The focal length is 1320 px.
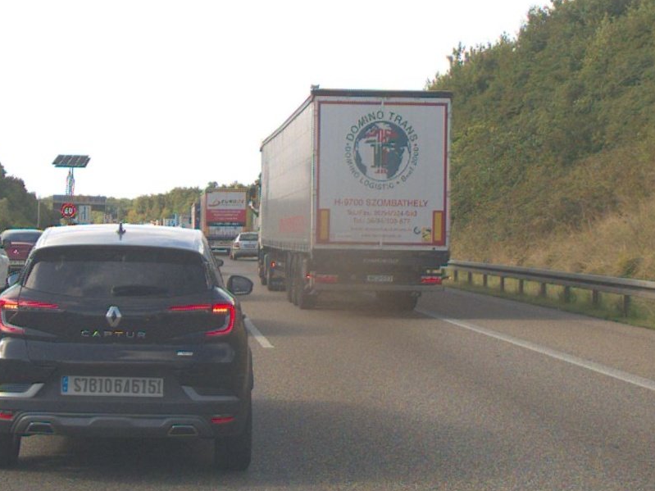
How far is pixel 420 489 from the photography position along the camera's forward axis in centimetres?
813

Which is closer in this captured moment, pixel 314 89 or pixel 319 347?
pixel 319 347

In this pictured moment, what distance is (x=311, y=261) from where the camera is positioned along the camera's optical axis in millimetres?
25891

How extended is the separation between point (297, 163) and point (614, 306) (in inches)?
301

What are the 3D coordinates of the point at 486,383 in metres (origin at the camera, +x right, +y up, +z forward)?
(1.64, -1.37, 14.04)

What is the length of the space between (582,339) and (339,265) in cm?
609

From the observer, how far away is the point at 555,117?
2467 inches

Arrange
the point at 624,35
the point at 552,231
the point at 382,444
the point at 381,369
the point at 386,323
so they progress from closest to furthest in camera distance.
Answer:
the point at 382,444, the point at 381,369, the point at 386,323, the point at 552,231, the point at 624,35

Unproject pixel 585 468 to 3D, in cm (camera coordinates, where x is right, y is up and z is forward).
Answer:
(173, -143, 915)

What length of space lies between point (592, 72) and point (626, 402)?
52.3 metres

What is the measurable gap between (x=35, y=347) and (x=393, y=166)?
657 inches

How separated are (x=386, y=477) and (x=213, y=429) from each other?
1243 mm

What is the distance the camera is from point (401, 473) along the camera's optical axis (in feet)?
28.8

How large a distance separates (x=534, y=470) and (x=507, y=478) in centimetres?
36

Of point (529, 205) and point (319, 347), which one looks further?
point (529, 205)

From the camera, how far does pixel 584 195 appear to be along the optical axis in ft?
149

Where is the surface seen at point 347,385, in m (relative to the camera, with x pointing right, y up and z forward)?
(0.20, -1.35, 13.51)

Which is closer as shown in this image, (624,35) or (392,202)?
(392,202)

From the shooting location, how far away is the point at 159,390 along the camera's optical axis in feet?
26.0

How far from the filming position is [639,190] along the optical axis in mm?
43552

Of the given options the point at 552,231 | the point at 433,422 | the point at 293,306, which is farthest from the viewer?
the point at 552,231

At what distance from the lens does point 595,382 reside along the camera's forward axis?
1444 centimetres

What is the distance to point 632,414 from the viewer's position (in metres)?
11.9
